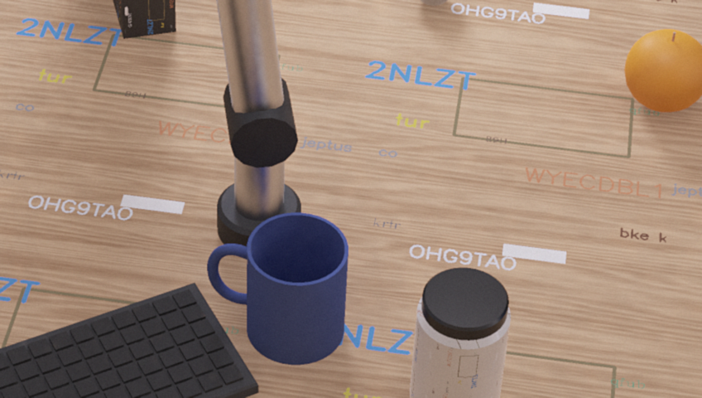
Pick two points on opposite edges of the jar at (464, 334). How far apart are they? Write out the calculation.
Real size ≈ 7.4 cm
Endpoints: (416, 330), (507, 338)
Apparent size = √((507 - 416)² + (338 - 330)²) = 91 px
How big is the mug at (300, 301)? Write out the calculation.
Real size ≈ 12.6 cm
Endpoints: (258, 226), (330, 353)
Apparent size = √((330 - 258)² + (353 - 226)²) = 146 px
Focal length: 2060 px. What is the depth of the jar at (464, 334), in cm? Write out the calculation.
Distance = focal length × real size / apparent size = 2060 × 7.4 / 91 = 167.5 cm
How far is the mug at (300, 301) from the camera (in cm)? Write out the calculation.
Distance = focal length × real size / apparent size = 2060 × 12.6 / 146 = 177.8 cm
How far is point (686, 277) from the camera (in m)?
1.85
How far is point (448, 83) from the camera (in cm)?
202.8
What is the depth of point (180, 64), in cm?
203.2
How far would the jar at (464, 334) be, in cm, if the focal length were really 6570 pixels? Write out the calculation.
Distance = focal length × real size / apparent size = 6570 × 7.4 / 91 = 534.3 cm
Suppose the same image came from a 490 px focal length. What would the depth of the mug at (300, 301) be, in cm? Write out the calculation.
Distance = focal length × real size / apparent size = 490 × 12.6 / 146 = 42.3 cm
